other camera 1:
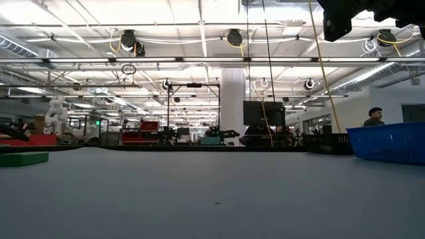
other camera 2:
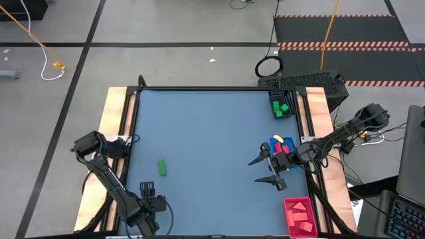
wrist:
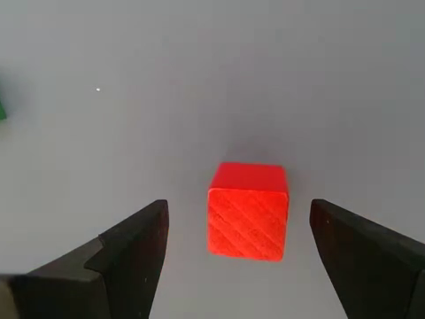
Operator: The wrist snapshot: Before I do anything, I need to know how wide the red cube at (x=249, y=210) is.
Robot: Around 32 mm across.
